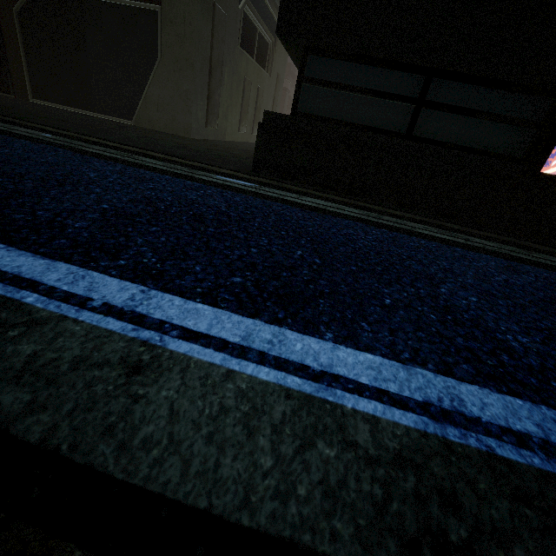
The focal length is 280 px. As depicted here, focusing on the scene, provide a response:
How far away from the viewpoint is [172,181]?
11.1 ft

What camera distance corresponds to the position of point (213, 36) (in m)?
8.91

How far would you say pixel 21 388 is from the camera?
2.59ft

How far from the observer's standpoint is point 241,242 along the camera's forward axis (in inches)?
80.3

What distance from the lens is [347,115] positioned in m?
4.70

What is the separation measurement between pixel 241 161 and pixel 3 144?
12.9 feet

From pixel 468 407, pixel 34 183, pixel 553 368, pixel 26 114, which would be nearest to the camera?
pixel 468 407

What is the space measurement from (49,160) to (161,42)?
311 inches

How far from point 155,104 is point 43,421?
10955 mm

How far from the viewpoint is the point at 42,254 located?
4.53 ft

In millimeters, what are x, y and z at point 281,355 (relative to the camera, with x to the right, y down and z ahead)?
(12, 302, 1080)

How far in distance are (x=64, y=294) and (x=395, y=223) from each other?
12.0 ft

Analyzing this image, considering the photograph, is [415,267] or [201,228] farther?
[415,267]

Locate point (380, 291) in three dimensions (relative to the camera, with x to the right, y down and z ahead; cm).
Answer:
(65, 9, 177)

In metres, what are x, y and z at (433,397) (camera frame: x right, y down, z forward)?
(0.58, 0.45, 1.04)

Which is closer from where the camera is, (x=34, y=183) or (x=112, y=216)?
(x=112, y=216)

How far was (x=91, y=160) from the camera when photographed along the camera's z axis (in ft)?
11.6

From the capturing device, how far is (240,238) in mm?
2113

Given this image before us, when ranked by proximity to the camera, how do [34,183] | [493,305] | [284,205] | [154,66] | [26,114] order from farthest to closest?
[154,66]
[26,114]
[284,205]
[34,183]
[493,305]

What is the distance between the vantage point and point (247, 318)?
4.10 feet

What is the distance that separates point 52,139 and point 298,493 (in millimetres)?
5743

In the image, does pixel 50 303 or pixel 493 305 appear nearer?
pixel 50 303

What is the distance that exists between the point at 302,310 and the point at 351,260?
942 mm
